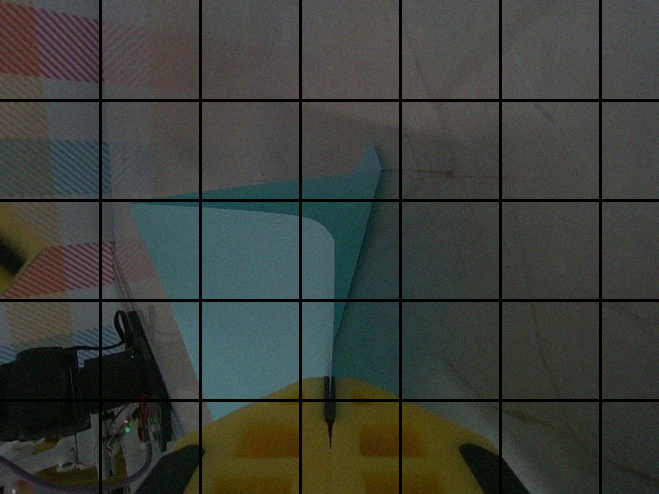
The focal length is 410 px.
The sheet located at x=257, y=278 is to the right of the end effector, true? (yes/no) no
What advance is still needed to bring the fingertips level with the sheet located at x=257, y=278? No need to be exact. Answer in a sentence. The fingertips would draw level with the sheet located at x=257, y=278 after a forward move of 3cm.
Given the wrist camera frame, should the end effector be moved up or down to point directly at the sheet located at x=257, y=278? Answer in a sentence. In this camera frame, the fingers aim at the sheet located at x=257, y=278 once they move up.
